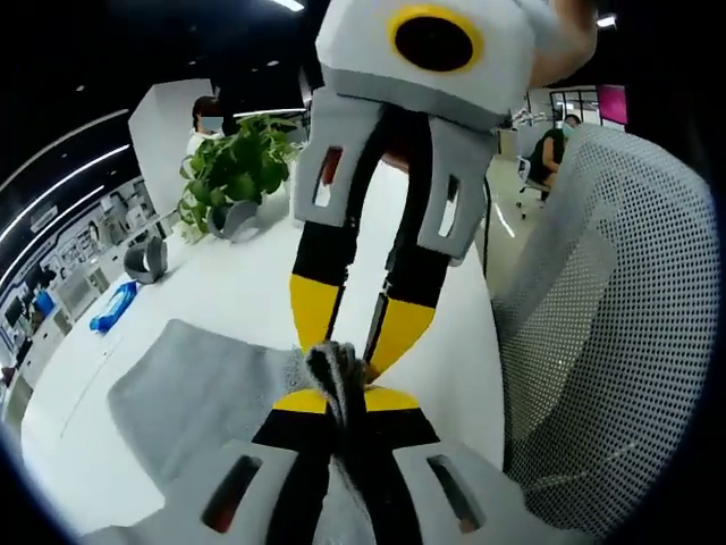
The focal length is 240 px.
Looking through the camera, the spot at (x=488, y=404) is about 5.3 inches away.
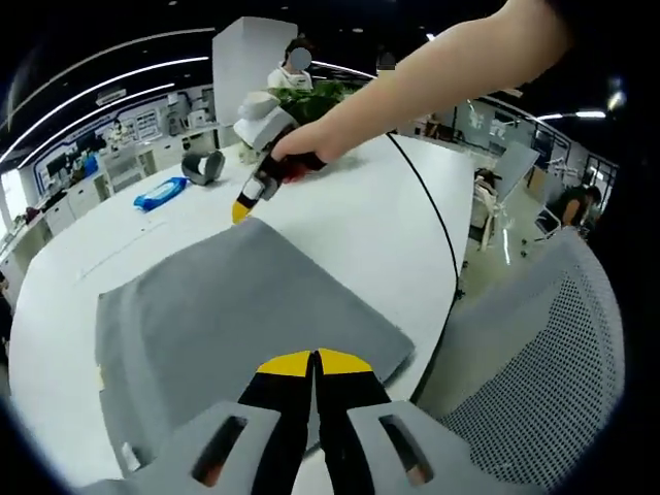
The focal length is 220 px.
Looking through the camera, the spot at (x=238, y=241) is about 14.1 inches away.
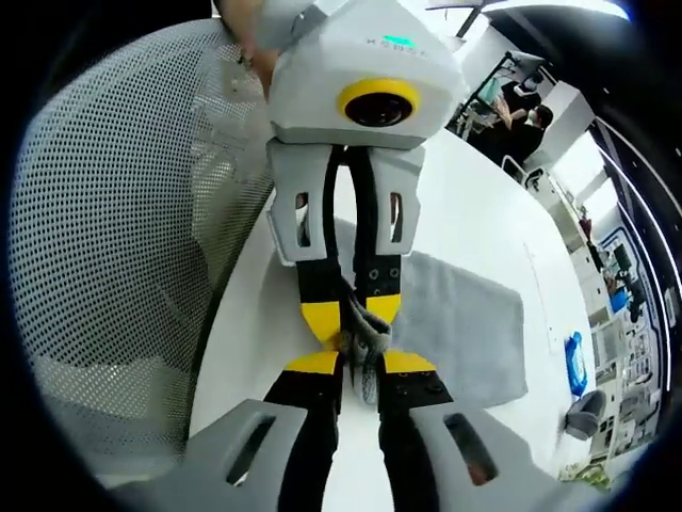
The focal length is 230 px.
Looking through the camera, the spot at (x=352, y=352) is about 4.9 inches away.
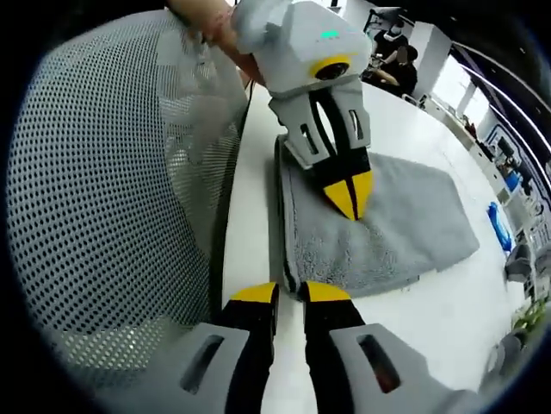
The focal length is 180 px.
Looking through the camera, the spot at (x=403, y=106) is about 23.4 inches away.
